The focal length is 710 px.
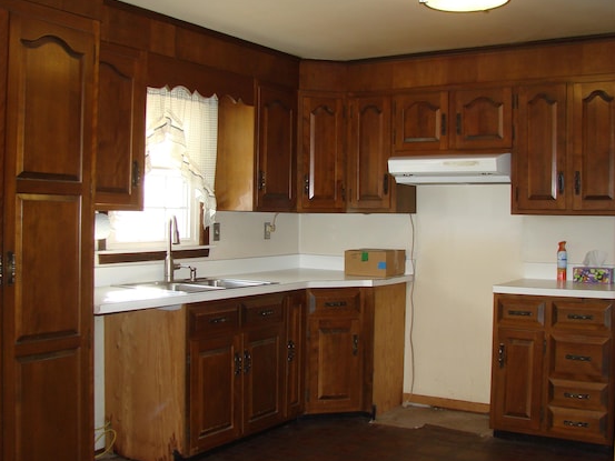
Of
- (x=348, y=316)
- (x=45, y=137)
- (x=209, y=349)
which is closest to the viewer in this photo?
(x=45, y=137)

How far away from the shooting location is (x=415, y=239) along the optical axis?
5.05 metres

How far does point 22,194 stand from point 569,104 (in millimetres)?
3136

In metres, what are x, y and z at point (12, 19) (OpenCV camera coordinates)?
(-1.13, -0.81, 2.71)

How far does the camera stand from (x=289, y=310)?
4.34 meters

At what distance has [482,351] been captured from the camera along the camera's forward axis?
4838 millimetres

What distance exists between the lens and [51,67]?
2866 millimetres

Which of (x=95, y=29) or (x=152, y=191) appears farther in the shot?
(x=152, y=191)

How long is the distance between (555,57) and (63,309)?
3166mm

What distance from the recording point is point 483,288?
15.8 feet

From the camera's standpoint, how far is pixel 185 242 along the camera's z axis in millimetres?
4427

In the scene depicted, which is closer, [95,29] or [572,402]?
[95,29]

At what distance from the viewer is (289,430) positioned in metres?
4.35

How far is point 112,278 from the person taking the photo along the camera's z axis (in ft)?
12.7

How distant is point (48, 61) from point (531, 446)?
10.8 ft

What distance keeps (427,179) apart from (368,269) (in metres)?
0.71

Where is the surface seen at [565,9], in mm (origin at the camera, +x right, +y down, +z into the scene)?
(1324, -1136, 3675)

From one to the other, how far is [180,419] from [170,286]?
78 centimetres

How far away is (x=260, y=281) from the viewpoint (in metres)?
4.43

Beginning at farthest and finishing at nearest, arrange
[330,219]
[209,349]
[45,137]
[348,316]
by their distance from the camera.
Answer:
1. [330,219]
2. [348,316]
3. [209,349]
4. [45,137]

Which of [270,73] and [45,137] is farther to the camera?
[270,73]

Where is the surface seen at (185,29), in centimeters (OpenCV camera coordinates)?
(-68, -112, 394)

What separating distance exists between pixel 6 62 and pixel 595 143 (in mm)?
3244
